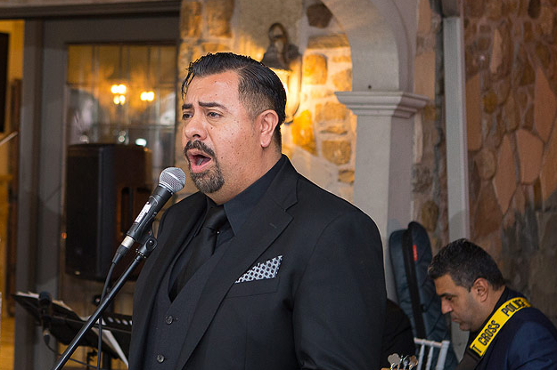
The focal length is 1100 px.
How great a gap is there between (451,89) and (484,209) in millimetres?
741

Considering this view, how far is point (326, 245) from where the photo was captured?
6.47 feet

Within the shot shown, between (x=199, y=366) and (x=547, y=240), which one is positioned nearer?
(x=199, y=366)

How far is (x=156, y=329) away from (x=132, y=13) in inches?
149

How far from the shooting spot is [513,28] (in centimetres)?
605

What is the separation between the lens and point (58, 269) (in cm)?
573

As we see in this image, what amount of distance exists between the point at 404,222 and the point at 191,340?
310 centimetres

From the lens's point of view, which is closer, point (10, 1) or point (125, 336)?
point (125, 336)

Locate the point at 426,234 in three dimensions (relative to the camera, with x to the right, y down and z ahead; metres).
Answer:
(0.66, 0.22, 4.93)

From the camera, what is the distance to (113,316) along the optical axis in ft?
11.9

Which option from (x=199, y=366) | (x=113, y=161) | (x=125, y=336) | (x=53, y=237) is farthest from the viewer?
(x=53, y=237)

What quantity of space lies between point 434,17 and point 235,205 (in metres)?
3.32

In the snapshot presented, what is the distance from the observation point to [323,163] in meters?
5.11

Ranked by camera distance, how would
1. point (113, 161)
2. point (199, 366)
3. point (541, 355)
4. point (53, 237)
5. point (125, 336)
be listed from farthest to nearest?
1. point (53, 237)
2. point (113, 161)
3. point (125, 336)
4. point (541, 355)
5. point (199, 366)

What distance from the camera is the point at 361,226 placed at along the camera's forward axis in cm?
203

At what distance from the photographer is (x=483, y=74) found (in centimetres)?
563

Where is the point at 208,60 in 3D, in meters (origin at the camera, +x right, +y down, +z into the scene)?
(-0.14, -0.24, 2.12)

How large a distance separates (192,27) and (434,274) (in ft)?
7.92

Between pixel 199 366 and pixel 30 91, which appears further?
pixel 30 91

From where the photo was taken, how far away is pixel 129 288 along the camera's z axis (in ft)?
18.2

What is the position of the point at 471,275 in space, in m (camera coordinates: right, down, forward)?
(0.58, 0.27, 3.35)

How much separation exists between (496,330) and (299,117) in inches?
82.9

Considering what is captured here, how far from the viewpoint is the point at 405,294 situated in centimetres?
490
